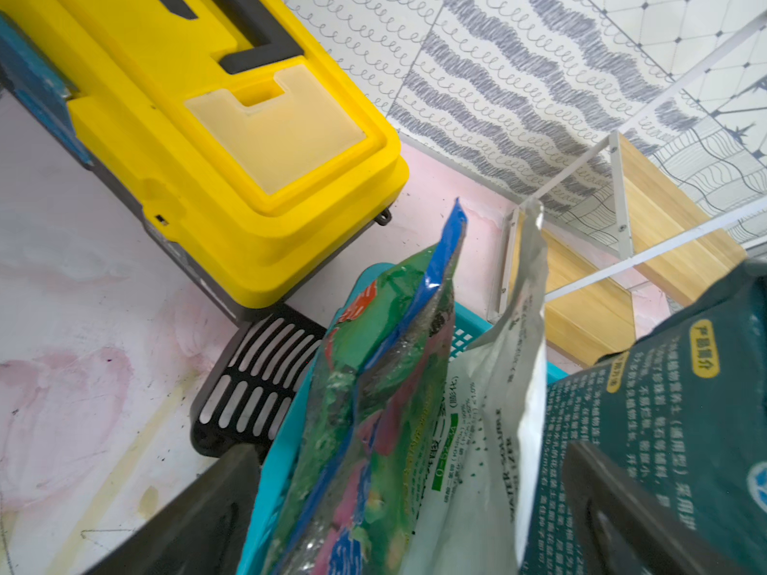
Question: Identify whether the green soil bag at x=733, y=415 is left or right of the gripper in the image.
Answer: right

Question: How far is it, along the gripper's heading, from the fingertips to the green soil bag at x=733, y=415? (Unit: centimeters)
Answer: 3.1 cm

